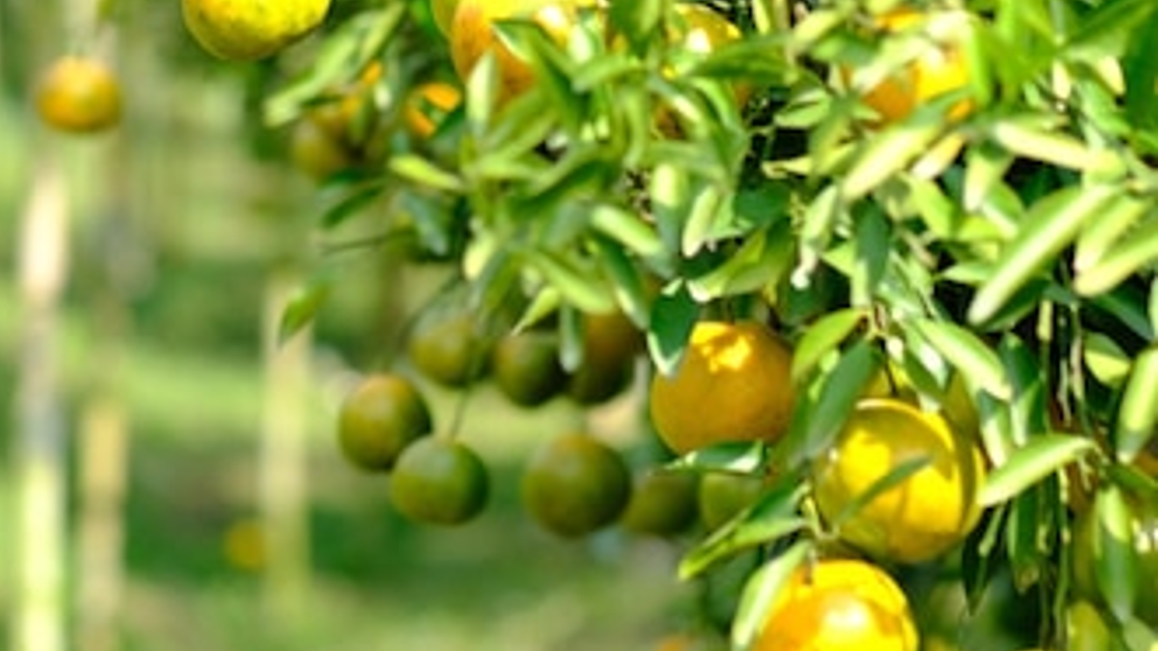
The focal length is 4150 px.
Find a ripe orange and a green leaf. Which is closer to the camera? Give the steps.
Ripe orange: at (830, 645), depth ≈ 152.1 cm
Green leaf: at (1037, 246), depth ≈ 137.0 cm
Compare the depths: 137.0 < 152.1
Closer to the camera: green leaf
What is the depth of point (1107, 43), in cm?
141.5
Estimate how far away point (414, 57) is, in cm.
207.5
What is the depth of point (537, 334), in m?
2.029
